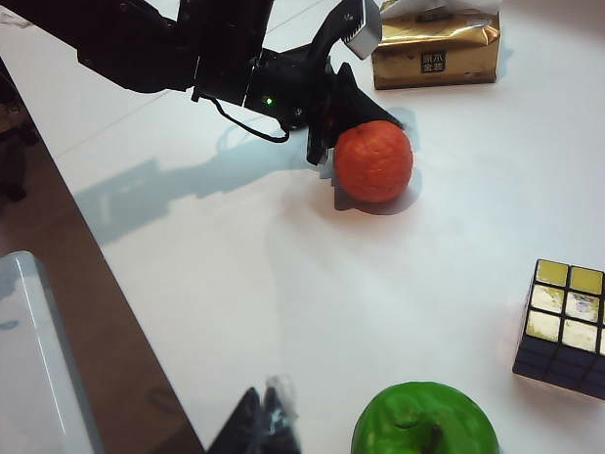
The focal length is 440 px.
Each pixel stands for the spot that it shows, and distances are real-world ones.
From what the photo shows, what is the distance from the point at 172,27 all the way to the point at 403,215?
0.253 metres

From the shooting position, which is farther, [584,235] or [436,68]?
[436,68]

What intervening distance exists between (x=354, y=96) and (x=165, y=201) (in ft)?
0.779

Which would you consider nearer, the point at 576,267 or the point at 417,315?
the point at 576,267

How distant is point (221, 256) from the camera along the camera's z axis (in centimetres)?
43.0

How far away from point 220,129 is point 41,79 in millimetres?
435

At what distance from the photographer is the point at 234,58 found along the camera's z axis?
1.237 feet

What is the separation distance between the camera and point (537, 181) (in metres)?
0.395

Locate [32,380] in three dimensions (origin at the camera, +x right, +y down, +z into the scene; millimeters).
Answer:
(-241, 136, 401)

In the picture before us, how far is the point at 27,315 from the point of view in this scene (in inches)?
17.73

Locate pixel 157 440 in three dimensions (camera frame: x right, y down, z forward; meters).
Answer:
(-0.378, 0.558, 1.176)

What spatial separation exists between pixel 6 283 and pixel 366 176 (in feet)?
1.323

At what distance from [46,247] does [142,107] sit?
1.423 m

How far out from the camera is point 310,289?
0.383 meters

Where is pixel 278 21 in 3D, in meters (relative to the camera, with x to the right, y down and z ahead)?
(-0.039, -0.327, 0.707)

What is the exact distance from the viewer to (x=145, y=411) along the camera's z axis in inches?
48.75

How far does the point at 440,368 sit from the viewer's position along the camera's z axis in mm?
317

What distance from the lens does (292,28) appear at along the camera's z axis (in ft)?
2.224

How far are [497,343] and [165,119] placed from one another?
19.29 inches

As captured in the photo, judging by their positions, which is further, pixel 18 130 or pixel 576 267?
pixel 18 130

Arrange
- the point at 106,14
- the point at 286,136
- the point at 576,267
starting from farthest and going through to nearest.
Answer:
the point at 286,136, the point at 106,14, the point at 576,267

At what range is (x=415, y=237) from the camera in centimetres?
39.0

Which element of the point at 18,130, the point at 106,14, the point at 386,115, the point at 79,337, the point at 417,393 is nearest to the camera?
the point at 417,393
